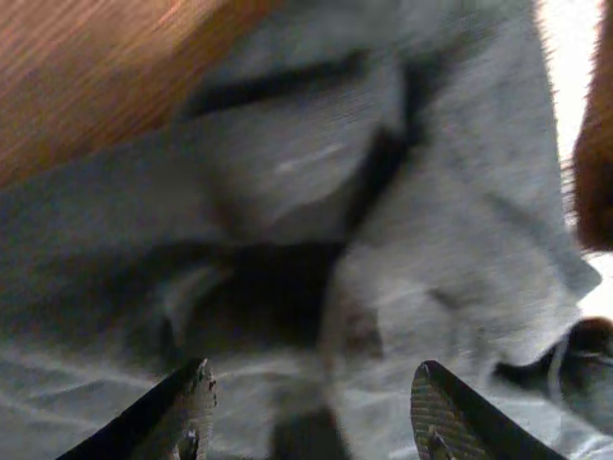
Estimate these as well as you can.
How far away from the viewer does the surface at <90, 258> sit (m)? No need to be exact.
0.10
Give the depth of the surface at <442, 188> relative to the camera. Measure in m. No need to be exact.
0.09
Does the surface at <309, 413> lie farther from the camera than the surface at <50, 252>?
yep
